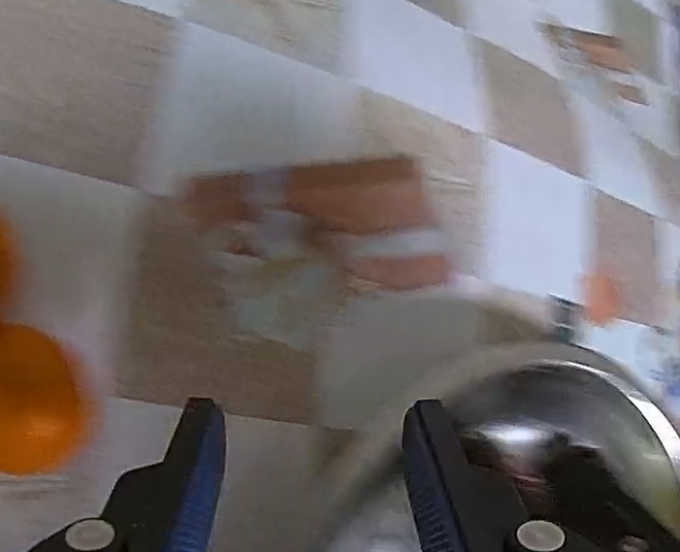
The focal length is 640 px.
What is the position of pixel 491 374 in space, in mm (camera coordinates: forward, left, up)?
(195, -48, -31)

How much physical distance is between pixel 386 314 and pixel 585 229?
0.123 m

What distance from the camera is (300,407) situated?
0.633ft

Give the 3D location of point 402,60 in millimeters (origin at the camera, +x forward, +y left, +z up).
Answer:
(244, -26, 86)

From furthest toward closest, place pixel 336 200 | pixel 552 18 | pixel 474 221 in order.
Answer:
pixel 552 18 > pixel 474 221 > pixel 336 200

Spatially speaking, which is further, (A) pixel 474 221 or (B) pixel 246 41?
(A) pixel 474 221

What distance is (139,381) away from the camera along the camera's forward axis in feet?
0.555

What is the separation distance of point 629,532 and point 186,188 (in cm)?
16.1

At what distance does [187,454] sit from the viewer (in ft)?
0.314

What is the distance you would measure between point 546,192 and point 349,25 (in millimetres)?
112

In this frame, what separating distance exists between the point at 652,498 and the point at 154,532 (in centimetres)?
25.1

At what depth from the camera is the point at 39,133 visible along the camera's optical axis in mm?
166

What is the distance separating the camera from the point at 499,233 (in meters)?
0.249

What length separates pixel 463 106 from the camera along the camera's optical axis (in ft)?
0.836

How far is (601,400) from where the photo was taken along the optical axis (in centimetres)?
23.5

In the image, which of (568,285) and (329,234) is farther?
(568,285)

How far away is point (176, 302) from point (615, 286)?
209 mm

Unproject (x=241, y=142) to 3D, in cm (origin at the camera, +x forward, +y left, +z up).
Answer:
(19.8, 3.1, 4.2)

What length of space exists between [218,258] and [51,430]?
0.077m

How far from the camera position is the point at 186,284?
0.597ft

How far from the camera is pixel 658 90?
0.386m

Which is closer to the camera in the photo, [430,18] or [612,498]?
[612,498]

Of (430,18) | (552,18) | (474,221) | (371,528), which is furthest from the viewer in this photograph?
(552,18)
